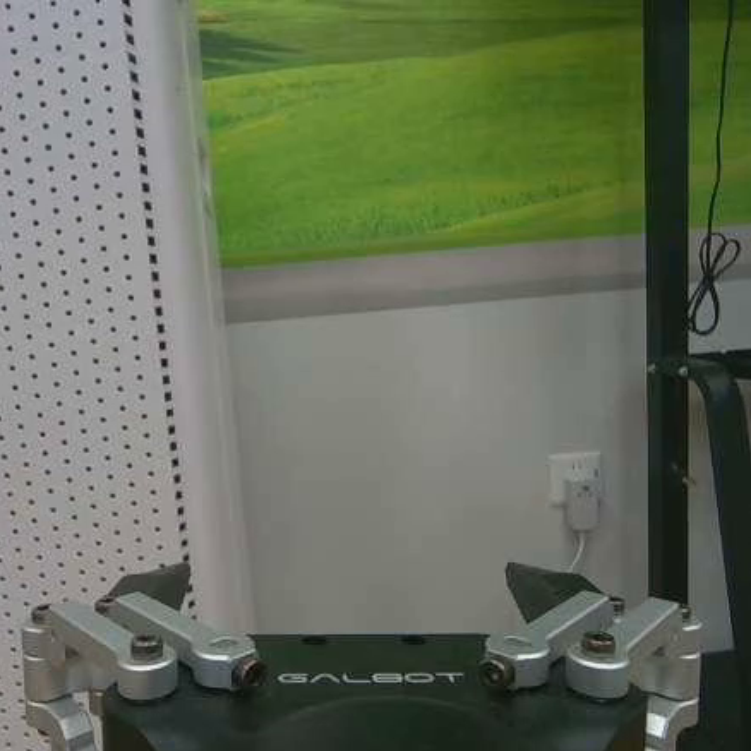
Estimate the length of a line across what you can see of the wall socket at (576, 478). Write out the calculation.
Actual size ≈ 8.2 cm
Edges: (549, 478), (600, 478)
Size in the image = 600 - 549 = 51 px
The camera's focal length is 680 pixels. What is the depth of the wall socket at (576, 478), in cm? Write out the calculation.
Depth = focal length * actual size / size in the image = 680 * 8.2 / 51 = 109.3 cm
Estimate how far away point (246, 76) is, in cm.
101.0
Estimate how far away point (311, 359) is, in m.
1.075
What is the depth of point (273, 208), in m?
1.039
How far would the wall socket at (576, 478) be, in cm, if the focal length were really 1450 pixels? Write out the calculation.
Depth = focal length * actual size / size in the image = 1450 * 8.2 / 51 = 233.1 cm
